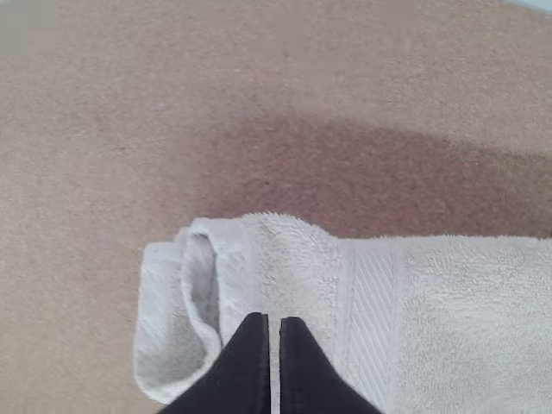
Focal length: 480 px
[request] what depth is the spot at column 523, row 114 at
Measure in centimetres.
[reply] 22.1 cm
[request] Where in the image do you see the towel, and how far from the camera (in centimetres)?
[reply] column 371, row 293, 21.0 cm
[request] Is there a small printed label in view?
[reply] no
